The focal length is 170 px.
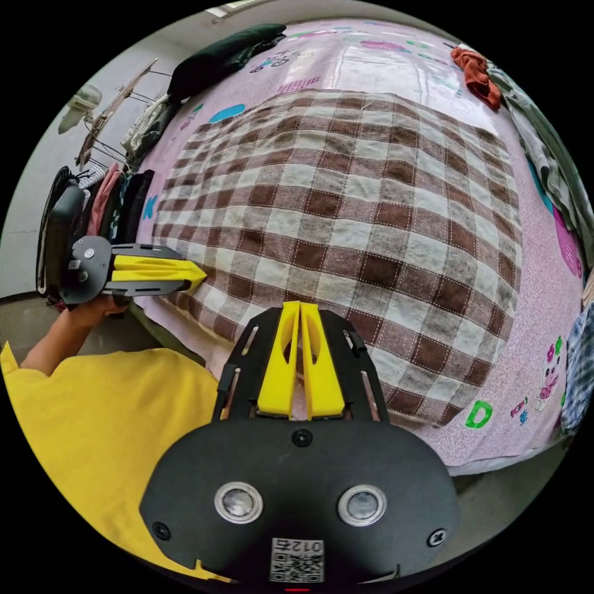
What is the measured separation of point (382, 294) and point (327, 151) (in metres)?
0.164

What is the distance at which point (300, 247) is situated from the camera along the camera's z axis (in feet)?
0.520

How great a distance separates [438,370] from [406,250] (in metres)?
0.111

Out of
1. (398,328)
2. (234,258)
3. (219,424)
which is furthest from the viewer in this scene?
(234,258)

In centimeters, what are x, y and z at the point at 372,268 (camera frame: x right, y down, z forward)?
(6.4, -2.9, 13.8)

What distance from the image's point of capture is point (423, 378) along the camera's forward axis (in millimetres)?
123

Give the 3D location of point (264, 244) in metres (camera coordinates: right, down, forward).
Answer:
(-0.034, -0.061, 0.171)

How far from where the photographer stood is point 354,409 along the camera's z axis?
56 mm

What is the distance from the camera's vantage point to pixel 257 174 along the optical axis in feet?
0.571

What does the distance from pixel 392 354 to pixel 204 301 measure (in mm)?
213

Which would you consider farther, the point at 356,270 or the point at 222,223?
the point at 222,223

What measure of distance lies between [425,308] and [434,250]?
50 millimetres

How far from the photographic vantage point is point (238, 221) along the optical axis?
186 millimetres

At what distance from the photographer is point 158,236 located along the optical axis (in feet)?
0.864

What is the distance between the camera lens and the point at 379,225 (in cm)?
13.1

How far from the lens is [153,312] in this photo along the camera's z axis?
0.337 m

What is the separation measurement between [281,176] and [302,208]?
0.053 metres

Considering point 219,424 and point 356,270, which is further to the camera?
point 356,270

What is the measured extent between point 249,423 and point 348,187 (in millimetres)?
184

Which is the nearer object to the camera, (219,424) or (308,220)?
(219,424)

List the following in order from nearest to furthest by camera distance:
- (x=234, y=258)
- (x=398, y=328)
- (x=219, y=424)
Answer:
(x=219, y=424) → (x=398, y=328) → (x=234, y=258)

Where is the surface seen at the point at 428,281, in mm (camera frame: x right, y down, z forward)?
(110, -18, 121)

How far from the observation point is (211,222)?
20.4 cm
